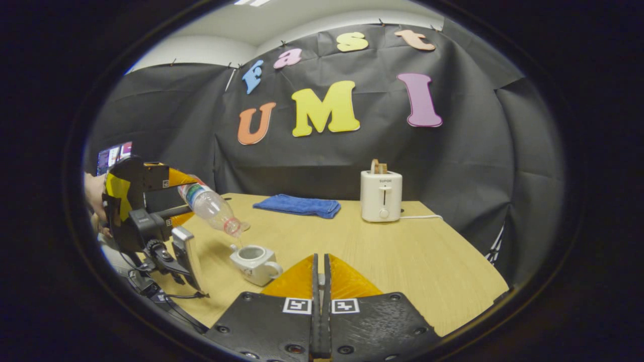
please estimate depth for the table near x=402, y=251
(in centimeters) 28.8cm.
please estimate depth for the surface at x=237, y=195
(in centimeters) 91.8cm.
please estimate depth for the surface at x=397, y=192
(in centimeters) 43.5cm.
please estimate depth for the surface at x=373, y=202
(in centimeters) 45.8cm.
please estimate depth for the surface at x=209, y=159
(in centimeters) 106.5cm.
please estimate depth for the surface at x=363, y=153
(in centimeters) 65.6cm.
